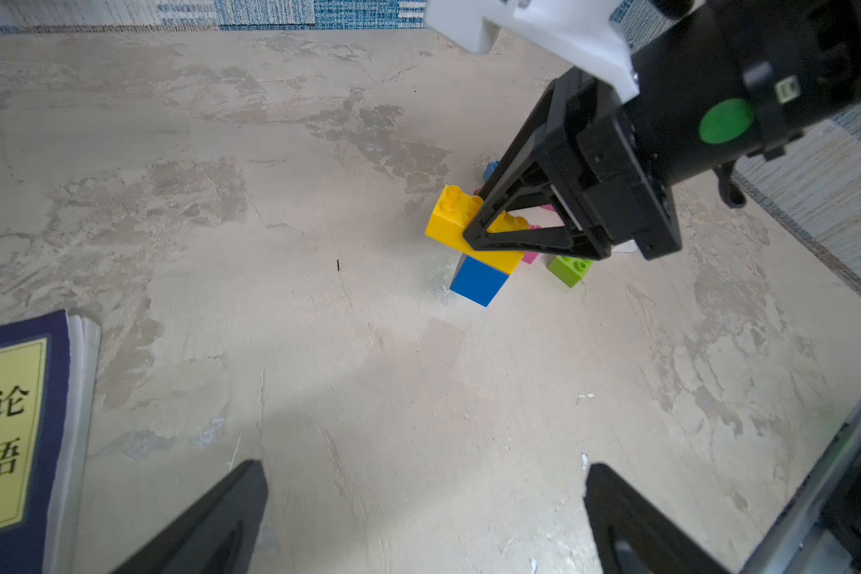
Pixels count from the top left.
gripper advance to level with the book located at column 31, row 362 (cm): 8.9
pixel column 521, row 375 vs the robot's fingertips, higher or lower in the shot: higher
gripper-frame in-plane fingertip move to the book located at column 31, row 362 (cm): left: 22.6, then down: 3.2
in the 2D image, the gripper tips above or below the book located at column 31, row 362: below
